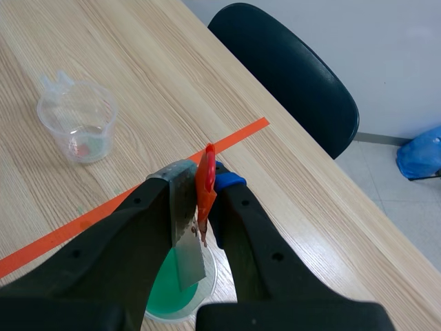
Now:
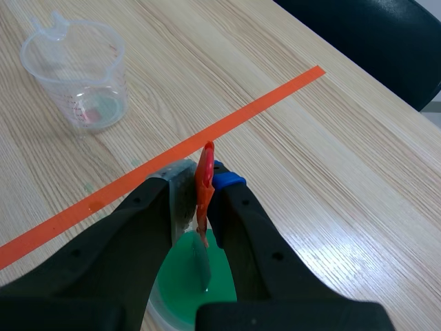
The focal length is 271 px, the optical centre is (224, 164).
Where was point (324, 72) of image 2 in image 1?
[268, 123]
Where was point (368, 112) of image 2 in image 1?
[297, 158]
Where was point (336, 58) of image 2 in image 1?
[279, 111]
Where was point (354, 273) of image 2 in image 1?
hidden
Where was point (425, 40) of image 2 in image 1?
[341, 108]
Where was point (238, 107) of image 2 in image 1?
[199, 149]
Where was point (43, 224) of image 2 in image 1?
[43, 238]
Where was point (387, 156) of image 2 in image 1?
[306, 194]
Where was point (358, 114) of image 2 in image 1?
[289, 159]
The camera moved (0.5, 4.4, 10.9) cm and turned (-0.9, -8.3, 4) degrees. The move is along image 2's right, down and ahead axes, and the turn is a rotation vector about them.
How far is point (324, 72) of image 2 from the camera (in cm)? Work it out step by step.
Match in image 1: (268, 123)
Lens distortion: small
Without the rotation = (268, 123) rotated by (0.9, 8.3, -4) degrees = (306, 113)
Disparity in y = 113 − 72 = 41 px
Pixels from centre = 113 − 164 = -51 px
Depth = (focal length × move down − pixels from centre × move ahead) / disparity = (271 × 4.4 − (-51) × 10.9) / 41 = (1192.4 − (-555.9)) / 41 = 1748.3 / 41 = 42.6 cm
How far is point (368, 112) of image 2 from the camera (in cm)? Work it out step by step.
Match in image 1: (297, 158)
Lens distortion: small
Without the rotation = (297, 158) rotated by (0.9, 8.3, -4) degrees = (340, 147)
Disparity in y = 147 − 112 = 35 px
Pixels from centre = 147 − 164 = -17 px
Depth = (focal length × move down − pixels from centre × move ahead) / disparity = (271 × 4.4 − (-17) × 10.9) / 35 = (1192.4 − (-185.3)) / 35 = 1377.7 / 35 = 39.4 cm
